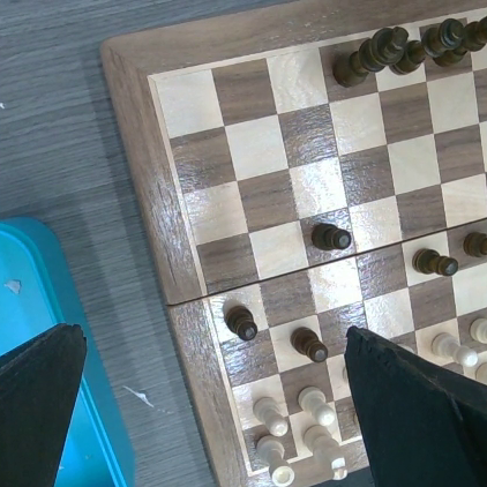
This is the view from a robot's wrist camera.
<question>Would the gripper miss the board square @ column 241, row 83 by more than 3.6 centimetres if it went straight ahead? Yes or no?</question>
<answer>No.</answer>
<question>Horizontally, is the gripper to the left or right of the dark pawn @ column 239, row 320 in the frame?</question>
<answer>Left.</answer>
